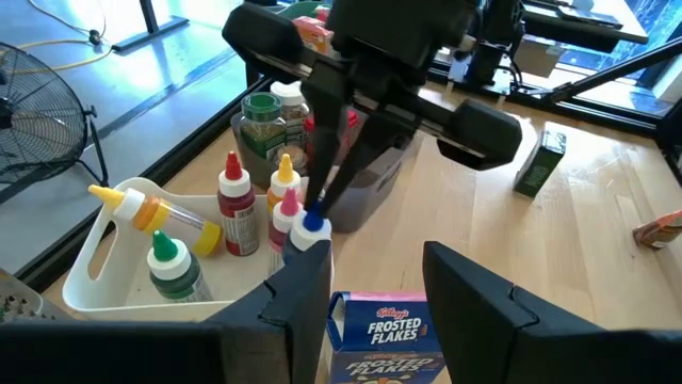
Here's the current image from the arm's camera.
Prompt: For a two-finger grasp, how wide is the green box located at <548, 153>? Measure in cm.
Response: 3.6 centimeters

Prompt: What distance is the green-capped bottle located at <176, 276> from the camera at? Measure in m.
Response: 0.253 meters

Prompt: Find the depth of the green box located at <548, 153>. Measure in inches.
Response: 17.6 inches

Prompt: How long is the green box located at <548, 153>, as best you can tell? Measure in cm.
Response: 9.3 centimeters

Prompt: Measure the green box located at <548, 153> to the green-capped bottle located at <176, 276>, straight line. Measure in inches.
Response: 17.8 inches

